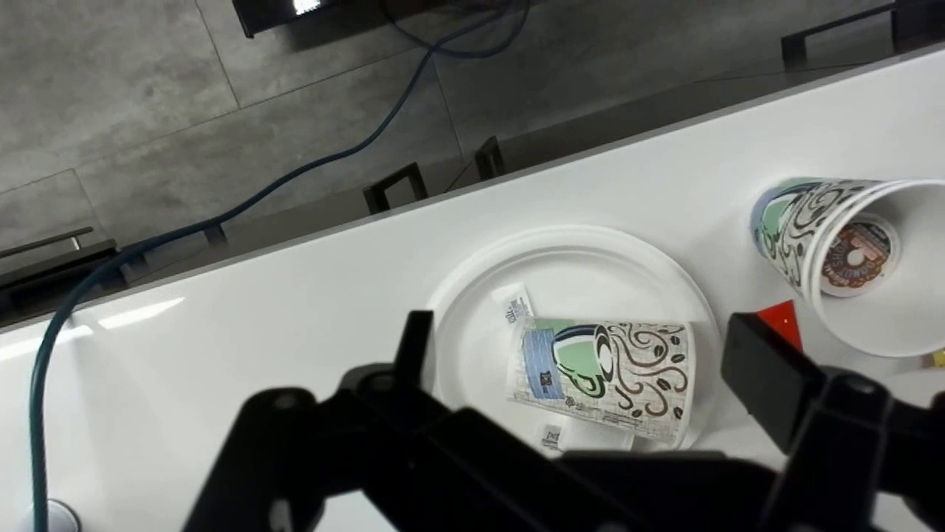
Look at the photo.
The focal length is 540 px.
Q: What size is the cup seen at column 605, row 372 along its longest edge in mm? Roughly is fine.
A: 108 mm.
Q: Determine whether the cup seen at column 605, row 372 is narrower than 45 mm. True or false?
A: False.
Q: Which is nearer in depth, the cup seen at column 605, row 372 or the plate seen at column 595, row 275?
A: The cup.
